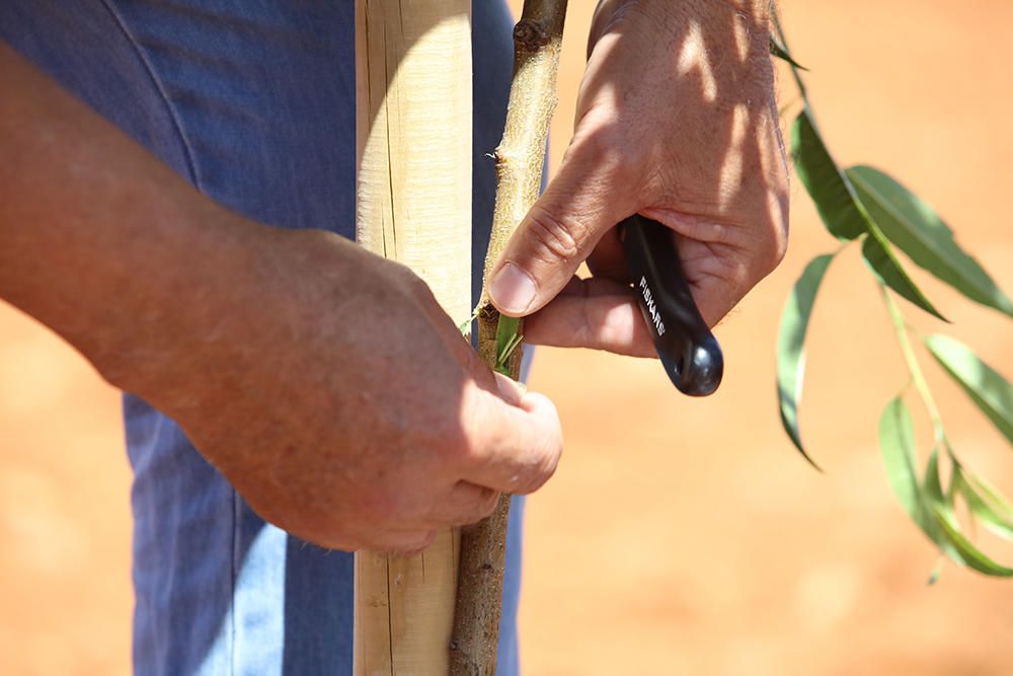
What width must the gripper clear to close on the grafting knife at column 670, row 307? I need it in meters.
0.021 m.
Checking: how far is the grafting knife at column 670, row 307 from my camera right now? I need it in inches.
26.7 in.
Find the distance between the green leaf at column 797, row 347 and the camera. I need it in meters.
0.713 m.
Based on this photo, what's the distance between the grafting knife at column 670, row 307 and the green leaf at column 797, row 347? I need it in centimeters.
6.9 cm.
